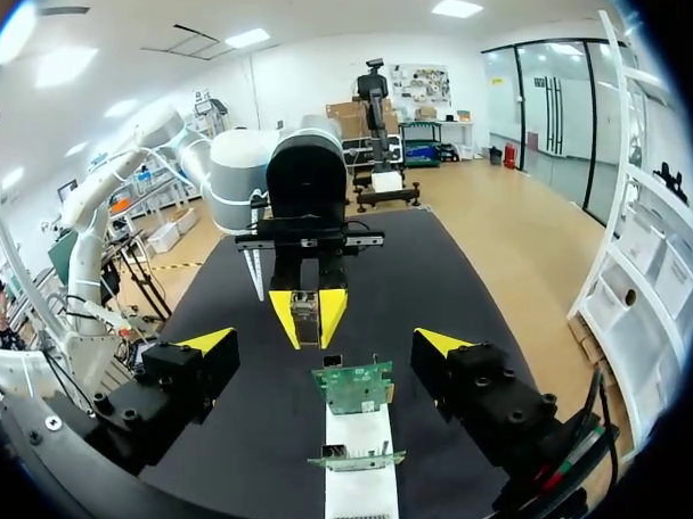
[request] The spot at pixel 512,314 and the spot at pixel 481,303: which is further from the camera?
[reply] The spot at pixel 512,314
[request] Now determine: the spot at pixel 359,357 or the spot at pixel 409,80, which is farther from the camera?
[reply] The spot at pixel 409,80
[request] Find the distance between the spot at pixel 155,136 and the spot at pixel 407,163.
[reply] 341.7cm
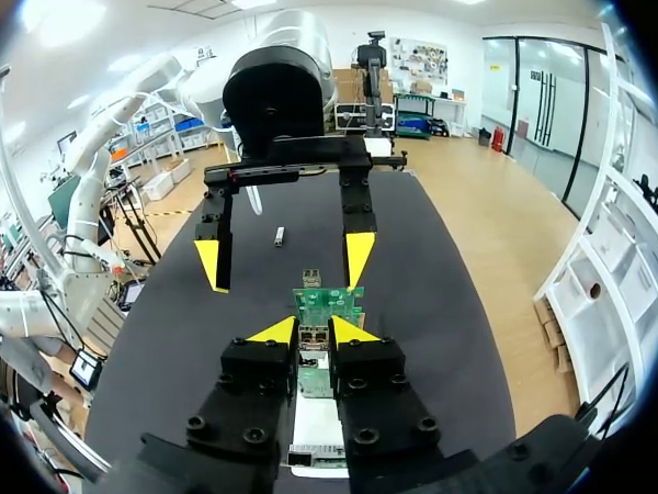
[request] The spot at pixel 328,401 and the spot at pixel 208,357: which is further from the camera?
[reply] The spot at pixel 208,357
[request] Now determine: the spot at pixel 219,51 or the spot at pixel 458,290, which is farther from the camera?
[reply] The spot at pixel 219,51
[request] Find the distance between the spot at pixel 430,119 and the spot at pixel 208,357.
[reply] 414.4cm
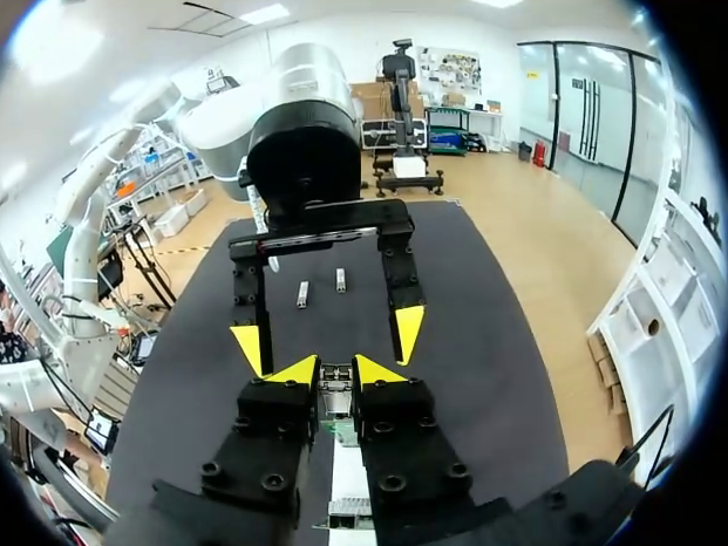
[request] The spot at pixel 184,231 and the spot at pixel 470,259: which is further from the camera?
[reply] The spot at pixel 184,231
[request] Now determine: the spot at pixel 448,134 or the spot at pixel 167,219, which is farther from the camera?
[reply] The spot at pixel 448,134
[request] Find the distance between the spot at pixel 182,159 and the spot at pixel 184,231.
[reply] 141.6cm
